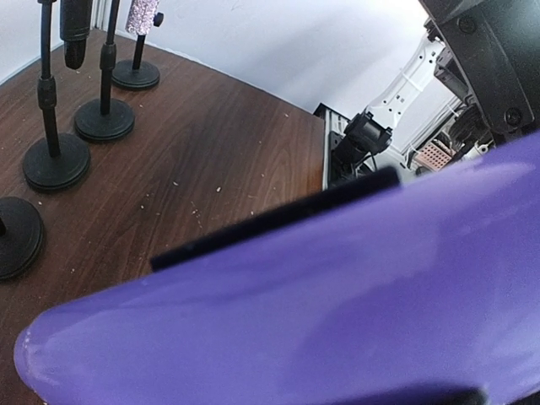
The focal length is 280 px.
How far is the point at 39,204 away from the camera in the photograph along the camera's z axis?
29.1cm

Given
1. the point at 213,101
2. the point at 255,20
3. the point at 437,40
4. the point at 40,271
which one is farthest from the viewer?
the point at 255,20

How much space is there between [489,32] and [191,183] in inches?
16.25

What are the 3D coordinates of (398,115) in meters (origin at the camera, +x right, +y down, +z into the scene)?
(0.223, -0.177, 0.472)

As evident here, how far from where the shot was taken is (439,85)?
0.628 meters

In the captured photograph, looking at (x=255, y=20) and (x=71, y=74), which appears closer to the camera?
(x=71, y=74)

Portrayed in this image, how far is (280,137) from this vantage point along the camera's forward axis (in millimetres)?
588

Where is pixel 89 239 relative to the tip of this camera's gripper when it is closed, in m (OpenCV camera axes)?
(-0.239, -0.018, 0.211)

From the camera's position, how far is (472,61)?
0.260ft

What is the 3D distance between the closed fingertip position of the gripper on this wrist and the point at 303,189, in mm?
446

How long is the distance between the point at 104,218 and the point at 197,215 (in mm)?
133

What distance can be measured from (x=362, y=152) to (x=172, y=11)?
1.998 feet

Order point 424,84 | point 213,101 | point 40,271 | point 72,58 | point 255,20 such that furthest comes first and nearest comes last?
point 255,20 > point 213,101 > point 424,84 > point 40,271 > point 72,58

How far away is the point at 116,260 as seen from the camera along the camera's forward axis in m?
0.307

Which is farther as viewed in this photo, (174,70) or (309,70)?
(309,70)

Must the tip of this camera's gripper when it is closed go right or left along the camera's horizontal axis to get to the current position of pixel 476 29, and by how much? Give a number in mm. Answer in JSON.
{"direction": "right", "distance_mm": 72}

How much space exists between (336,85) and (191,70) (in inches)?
14.95

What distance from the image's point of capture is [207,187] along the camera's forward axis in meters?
0.432

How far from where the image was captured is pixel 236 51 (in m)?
0.669

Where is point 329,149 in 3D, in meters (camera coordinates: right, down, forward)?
(0.119, -0.141, 0.634)

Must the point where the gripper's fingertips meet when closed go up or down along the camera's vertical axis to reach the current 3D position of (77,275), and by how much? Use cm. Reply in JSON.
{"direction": "down", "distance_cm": 2.3}

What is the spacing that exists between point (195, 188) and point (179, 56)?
1.413 feet

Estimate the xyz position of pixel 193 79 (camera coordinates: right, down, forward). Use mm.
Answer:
(-192, -301, 585)

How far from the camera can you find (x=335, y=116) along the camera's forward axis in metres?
0.764

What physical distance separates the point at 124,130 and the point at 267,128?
29.7cm

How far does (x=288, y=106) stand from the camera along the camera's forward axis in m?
0.684
